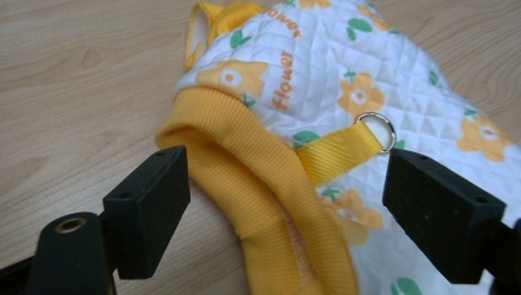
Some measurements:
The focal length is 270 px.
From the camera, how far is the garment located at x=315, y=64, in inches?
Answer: 5.4 inches
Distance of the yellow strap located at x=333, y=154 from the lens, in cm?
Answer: 12.0 centimeters
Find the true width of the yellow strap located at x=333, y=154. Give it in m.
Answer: 0.018 meters
